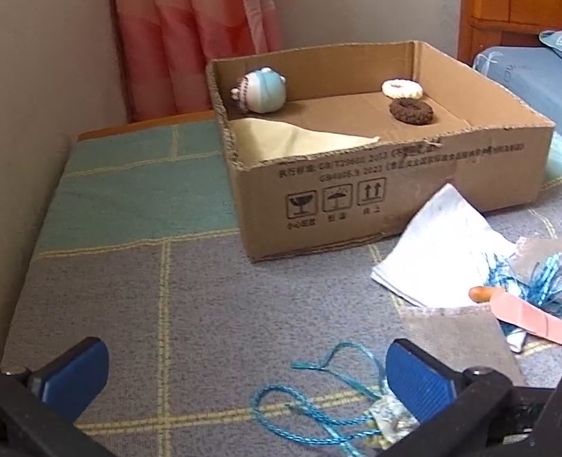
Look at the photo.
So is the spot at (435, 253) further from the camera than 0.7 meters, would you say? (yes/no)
no
